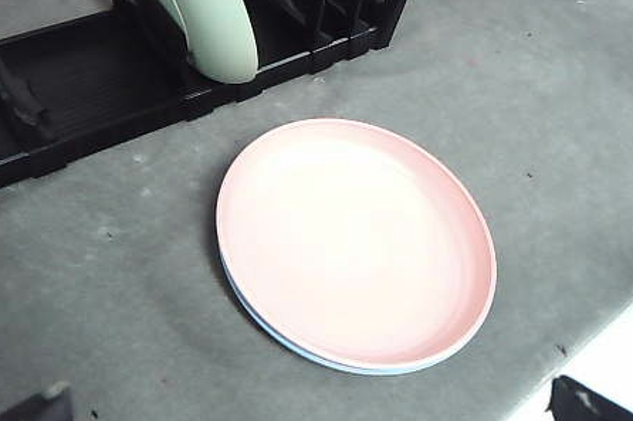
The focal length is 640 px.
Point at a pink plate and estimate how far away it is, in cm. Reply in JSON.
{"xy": [356, 251], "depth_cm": 46.9}
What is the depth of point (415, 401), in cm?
42.4
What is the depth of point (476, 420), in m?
0.427
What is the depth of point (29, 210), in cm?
43.5
